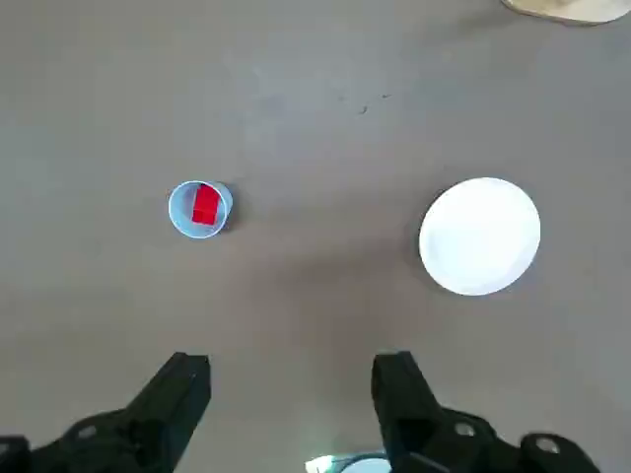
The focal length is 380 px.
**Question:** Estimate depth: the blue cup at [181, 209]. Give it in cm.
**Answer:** 52.4 cm.

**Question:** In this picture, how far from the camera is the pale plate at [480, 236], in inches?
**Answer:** 23.0 in.

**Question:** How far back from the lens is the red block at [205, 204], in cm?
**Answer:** 53.4 cm.

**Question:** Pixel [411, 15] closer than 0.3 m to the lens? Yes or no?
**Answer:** No.

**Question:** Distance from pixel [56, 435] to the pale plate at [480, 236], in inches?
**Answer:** 32.1 in.

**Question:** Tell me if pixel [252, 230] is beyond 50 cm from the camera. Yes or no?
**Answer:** Yes.

